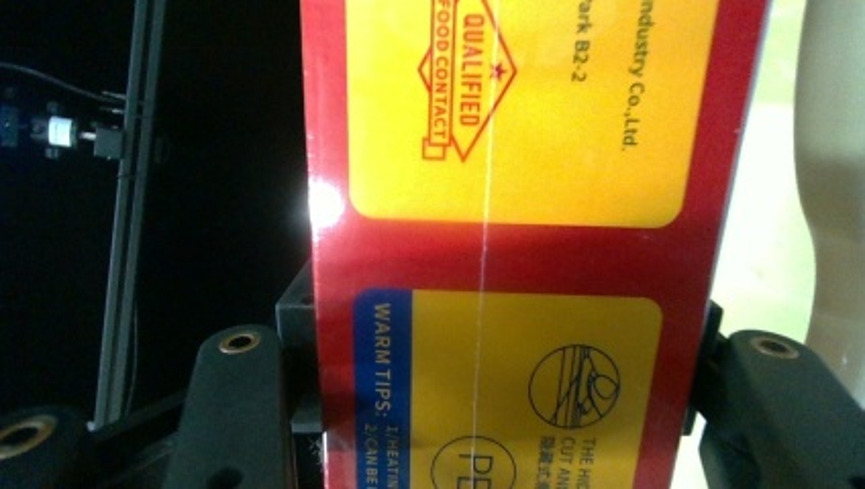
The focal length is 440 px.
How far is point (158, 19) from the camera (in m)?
0.688
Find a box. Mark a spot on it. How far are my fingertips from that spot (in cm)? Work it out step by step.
Where the fingertips would meet: pixel (466, 278), depth ≈ 11.2 cm
Box: pixel (517, 245), depth ≈ 6.6 cm
Forward = object depth − fingertip depth = 6.6 − 11.2 = -4.6 cm
Right of the fingertips ≈ 0.4 cm
Down from the fingertips ≈ -0.8 cm
Distance = √(forward² + right² + down²) = √((-4.6)² + 0.4² + (-0.8)²) = 4.7 cm
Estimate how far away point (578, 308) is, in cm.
6.8
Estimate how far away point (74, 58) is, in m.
0.677
